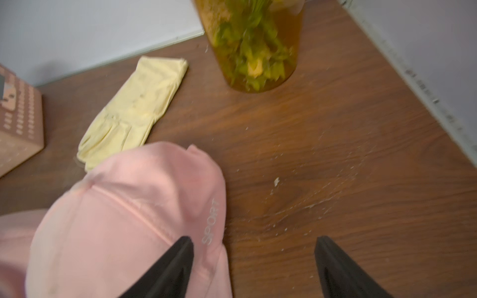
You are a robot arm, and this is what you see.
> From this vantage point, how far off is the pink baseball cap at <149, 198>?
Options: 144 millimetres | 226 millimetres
144 millimetres
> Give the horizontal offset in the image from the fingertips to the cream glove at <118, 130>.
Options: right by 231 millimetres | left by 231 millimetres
left by 231 millimetres
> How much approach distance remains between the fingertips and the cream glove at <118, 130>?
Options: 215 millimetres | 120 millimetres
215 millimetres
